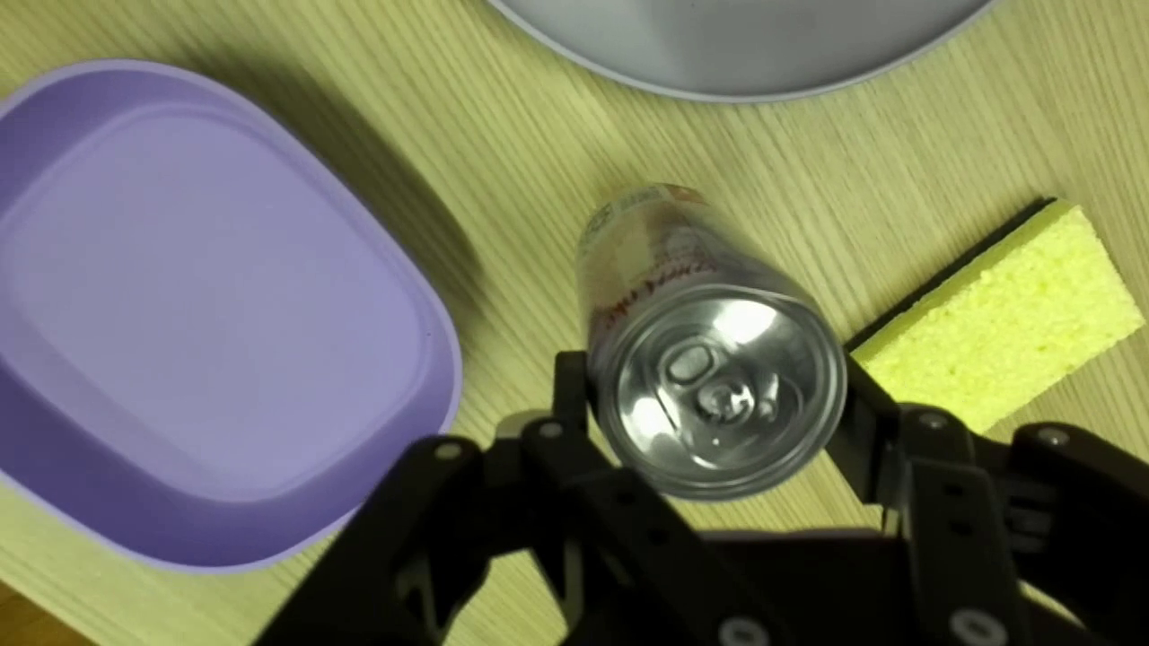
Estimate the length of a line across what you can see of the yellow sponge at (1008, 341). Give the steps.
Actual size ≈ 7.0 cm
Edges: (952, 262), (1043, 391)
Size in pixels = √((1043 − 952)² + (391 − 262)²) = 158 px
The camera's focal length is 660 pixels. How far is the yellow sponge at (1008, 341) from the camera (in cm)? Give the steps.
Depth = focal length × actual size / size in pixels = 660 × 7.0 / 158 = 29.2 cm
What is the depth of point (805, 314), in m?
0.14
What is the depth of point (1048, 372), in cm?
28.5
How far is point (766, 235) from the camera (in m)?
0.27
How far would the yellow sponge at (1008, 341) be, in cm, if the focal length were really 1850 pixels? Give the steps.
Depth = focal length × actual size / size in pixels = 1850 × 7.0 / 158 = 82.0 cm
